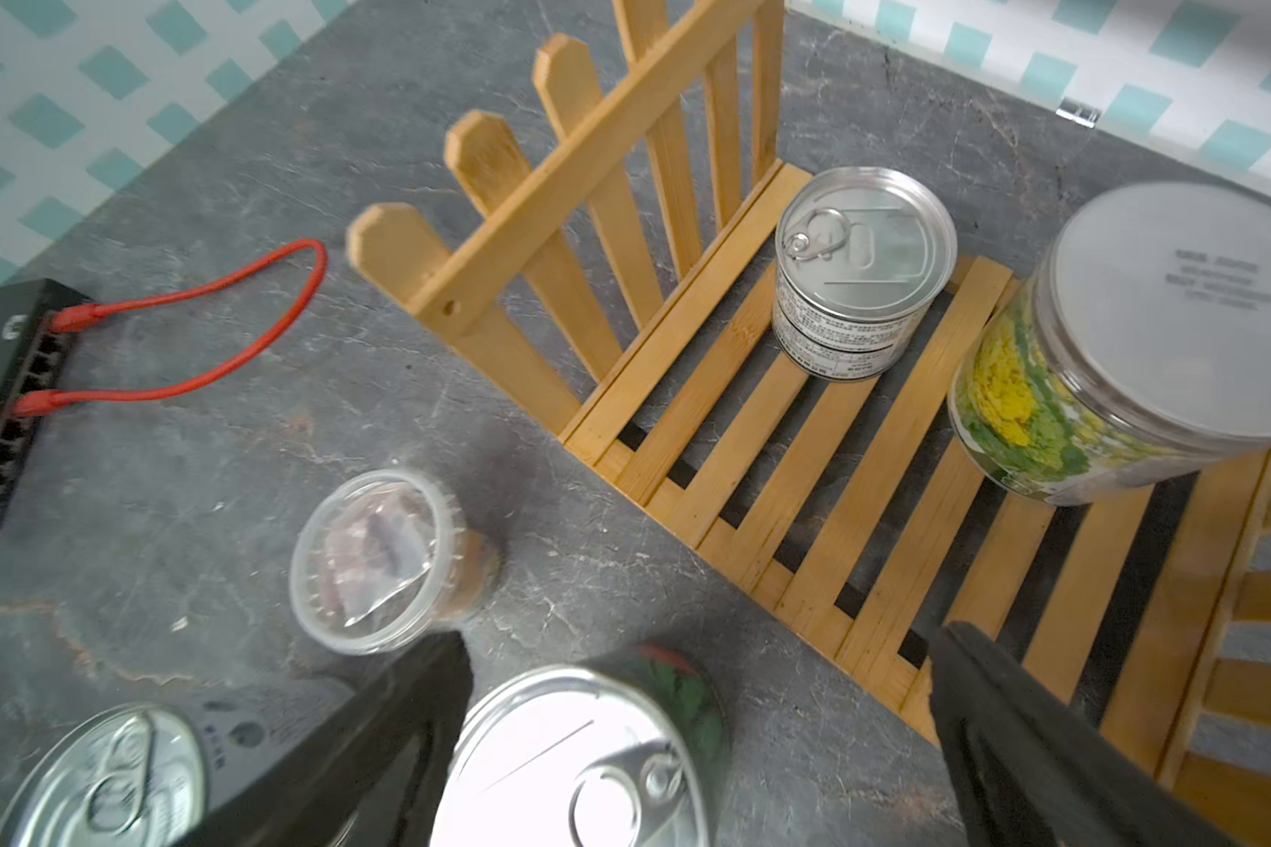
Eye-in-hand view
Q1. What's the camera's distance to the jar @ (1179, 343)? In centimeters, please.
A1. Roughly 15.1 centimeters.

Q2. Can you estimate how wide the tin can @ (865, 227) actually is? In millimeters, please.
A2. 72 millimeters

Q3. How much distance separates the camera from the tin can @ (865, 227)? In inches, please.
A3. 8.8 inches.

